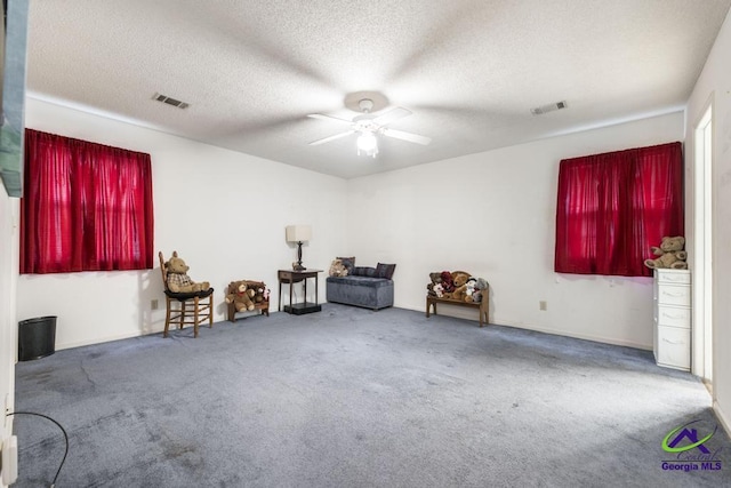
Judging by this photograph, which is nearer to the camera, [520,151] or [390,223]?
[520,151]

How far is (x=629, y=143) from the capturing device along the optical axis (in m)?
3.73

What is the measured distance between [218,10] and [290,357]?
2866 millimetres

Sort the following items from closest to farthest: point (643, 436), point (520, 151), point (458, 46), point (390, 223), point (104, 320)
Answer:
point (643, 436), point (458, 46), point (104, 320), point (520, 151), point (390, 223)

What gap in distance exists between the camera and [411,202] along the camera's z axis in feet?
19.1

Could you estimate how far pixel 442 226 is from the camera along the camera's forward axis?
539 cm

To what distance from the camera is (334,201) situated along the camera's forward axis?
261 inches

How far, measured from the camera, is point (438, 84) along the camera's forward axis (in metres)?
2.87

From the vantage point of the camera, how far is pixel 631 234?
3621 millimetres

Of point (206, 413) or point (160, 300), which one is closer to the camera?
point (206, 413)

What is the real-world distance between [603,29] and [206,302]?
513cm

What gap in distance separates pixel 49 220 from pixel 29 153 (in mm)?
663

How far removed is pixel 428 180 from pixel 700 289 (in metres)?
3.62

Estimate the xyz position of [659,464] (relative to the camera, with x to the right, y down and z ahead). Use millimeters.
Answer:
(1524, 1142, 1693)

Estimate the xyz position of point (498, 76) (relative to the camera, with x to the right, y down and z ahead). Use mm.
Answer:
(1116, -1408, 2740)

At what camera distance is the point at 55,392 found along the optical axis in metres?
2.46

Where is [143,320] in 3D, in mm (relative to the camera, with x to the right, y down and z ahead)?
(-2757, 950, 4055)

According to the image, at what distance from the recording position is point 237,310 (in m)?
4.75

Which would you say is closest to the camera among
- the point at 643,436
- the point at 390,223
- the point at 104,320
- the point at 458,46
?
the point at 643,436

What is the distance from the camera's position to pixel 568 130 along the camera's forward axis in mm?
4039

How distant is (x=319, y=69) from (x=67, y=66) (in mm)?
2038

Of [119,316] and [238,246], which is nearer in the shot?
[119,316]

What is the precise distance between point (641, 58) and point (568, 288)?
8.61 feet
